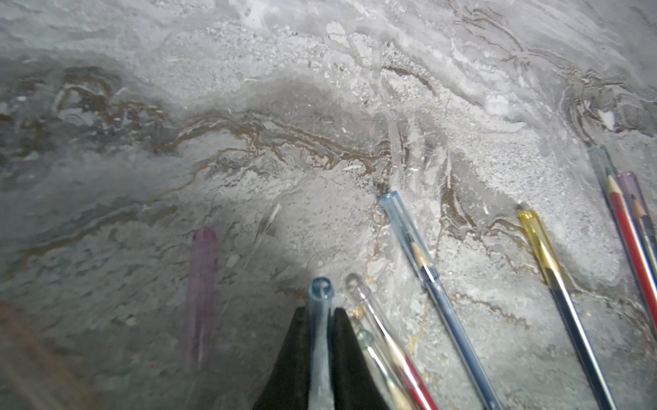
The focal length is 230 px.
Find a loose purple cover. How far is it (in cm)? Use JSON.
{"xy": [201, 284], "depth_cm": 9.3}
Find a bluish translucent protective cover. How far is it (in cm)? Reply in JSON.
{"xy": [320, 295], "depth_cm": 10.4}
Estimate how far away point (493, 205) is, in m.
0.14
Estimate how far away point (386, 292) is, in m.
0.12
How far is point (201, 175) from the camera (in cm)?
10.0
